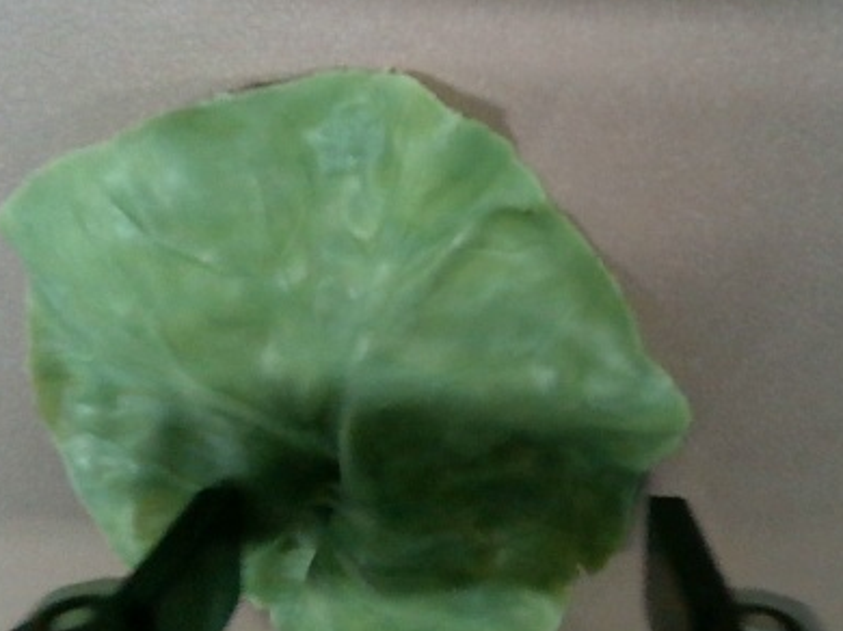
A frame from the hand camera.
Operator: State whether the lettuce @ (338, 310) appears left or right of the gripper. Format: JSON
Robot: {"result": "left"}
